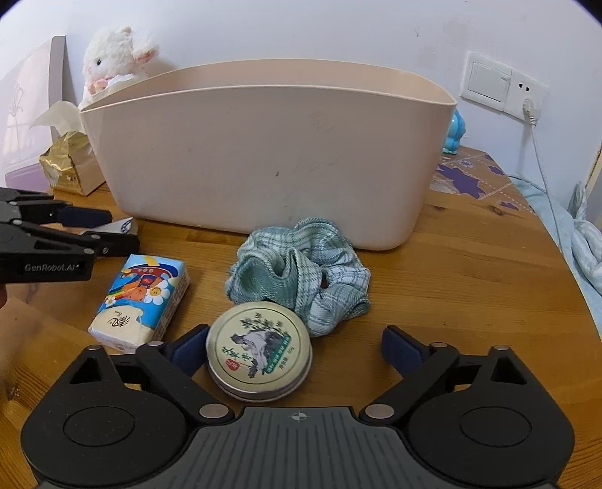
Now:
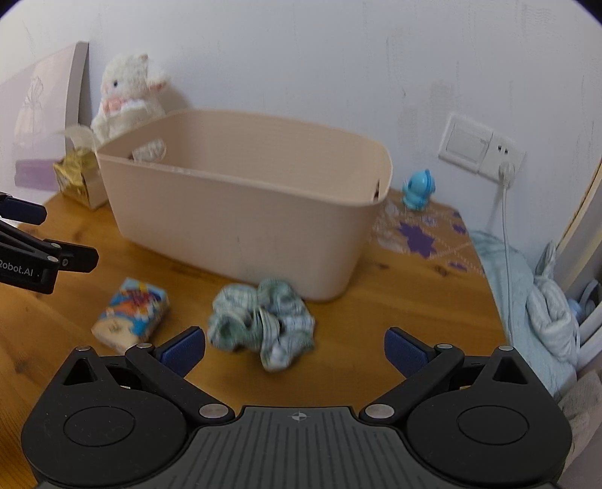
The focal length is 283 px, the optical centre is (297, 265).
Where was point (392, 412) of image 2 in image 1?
on the gripper
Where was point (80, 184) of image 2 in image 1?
[69, 169]
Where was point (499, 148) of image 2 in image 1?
[520, 85]
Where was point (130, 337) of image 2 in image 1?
[140, 330]
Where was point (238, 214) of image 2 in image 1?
[276, 134]
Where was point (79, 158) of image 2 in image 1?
[66, 142]
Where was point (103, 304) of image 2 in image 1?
[101, 294]
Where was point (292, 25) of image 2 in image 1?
out of view
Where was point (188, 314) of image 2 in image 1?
[213, 290]
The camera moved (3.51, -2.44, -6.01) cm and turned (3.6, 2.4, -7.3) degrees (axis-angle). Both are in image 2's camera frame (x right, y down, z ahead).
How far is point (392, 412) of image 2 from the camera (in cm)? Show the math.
In image 1: it moves with the camera, so can't triangulate
Estimated depth: about 5.8 cm
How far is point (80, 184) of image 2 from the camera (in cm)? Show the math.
In image 1: (69, 169)
Lens distortion: too large to triangulate
Estimated depth: about 30.8 cm
